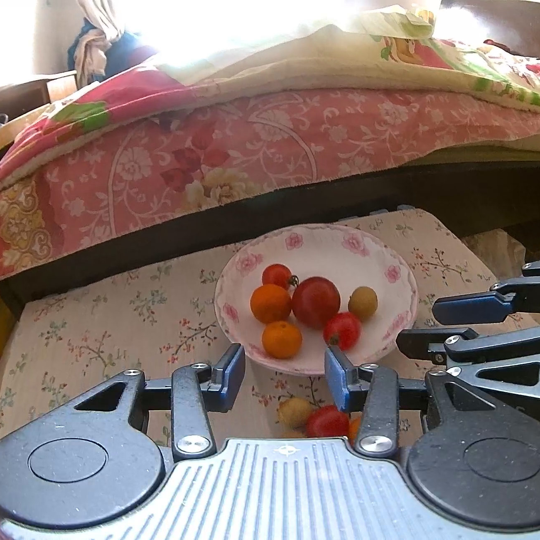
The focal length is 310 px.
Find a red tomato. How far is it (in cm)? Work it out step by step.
Pixel: (316, 298)
Endpoints: (297, 320), (332, 283)
Span in pixels = √((332 - 297)² + (320 - 283)²) = 51 px
True span ≈ 4.2 cm
Depth = focal length · true span / span in pixels = 310 · 4.2 / 51 = 25.5 cm
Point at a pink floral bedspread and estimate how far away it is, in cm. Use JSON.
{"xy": [157, 169], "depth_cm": 30.6}
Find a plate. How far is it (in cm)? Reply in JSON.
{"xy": [341, 254], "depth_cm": 32.8}
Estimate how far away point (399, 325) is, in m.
0.240
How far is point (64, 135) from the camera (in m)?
0.243
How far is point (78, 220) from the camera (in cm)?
30.5
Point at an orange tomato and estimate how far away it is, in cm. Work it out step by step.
Pixel: (281, 338)
Endpoints: (261, 339), (302, 339)
Span in pixels = 302 - 261 = 41 px
True span ≈ 3.2 cm
Depth = focal length · true span / span in pixels = 310 · 3.2 / 41 = 24.2 cm
